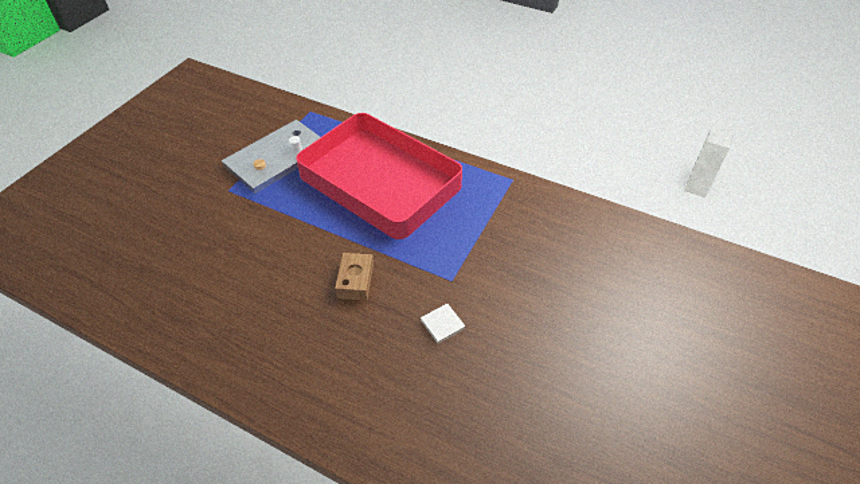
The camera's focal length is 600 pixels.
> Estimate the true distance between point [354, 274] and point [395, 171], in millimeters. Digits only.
282
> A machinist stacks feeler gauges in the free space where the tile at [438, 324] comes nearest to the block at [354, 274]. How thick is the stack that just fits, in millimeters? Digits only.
99
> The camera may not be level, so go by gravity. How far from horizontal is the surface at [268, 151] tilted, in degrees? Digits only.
1
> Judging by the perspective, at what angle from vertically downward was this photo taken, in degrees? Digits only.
41
